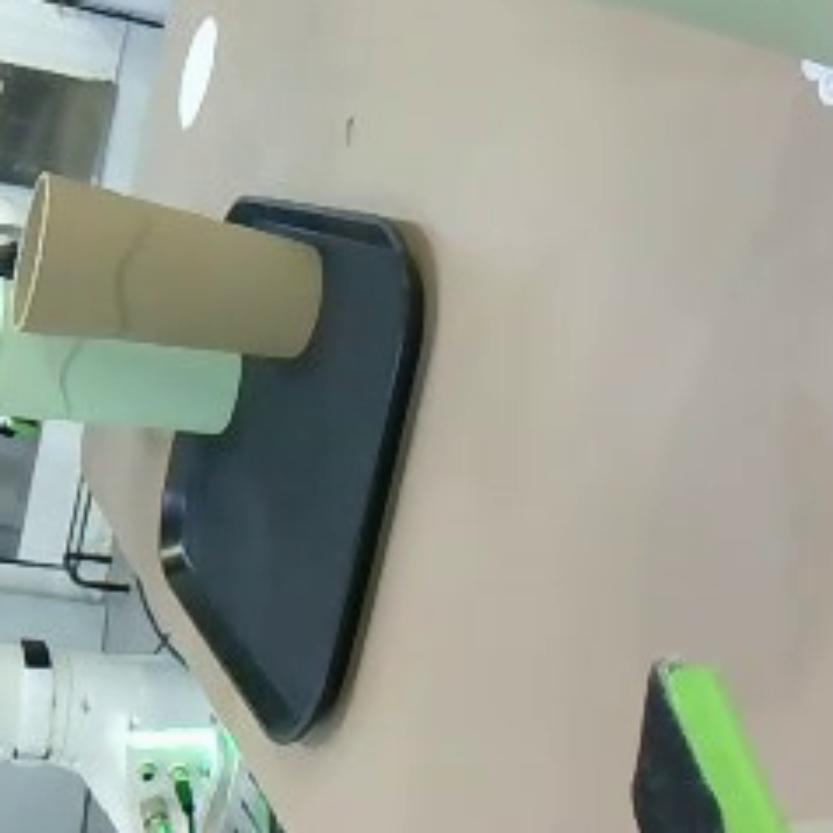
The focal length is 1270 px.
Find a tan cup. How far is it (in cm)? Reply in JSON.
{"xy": [113, 264], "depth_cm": 63.9}
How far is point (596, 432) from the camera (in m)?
0.42
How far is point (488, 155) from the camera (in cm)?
53.6
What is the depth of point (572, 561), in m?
0.43
